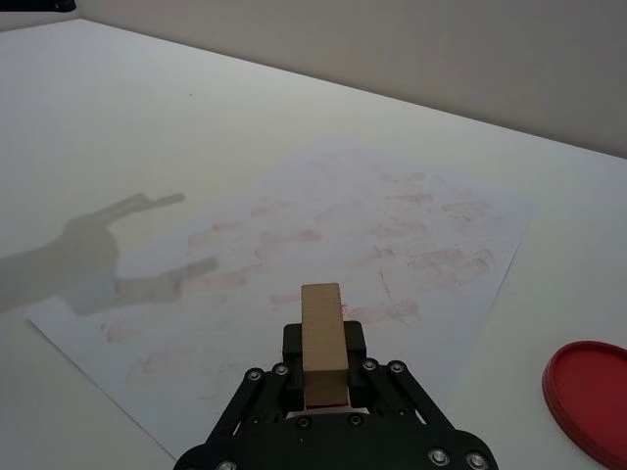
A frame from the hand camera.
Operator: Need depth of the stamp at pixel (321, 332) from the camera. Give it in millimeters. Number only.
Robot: 161
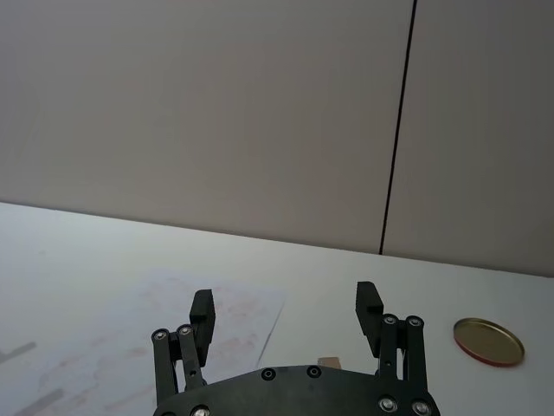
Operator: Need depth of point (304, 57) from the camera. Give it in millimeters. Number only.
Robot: 463
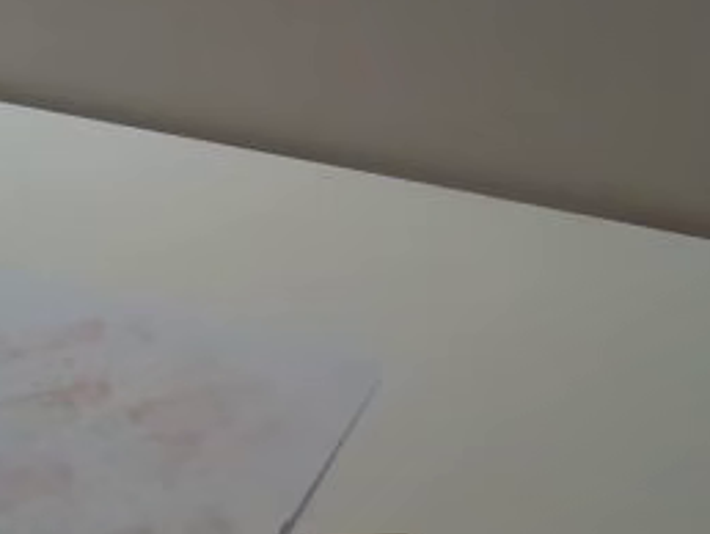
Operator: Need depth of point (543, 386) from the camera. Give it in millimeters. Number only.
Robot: 349
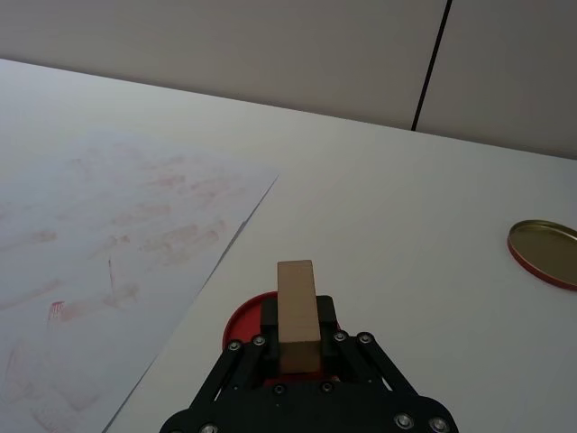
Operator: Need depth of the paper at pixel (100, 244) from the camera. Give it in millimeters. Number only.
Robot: 254
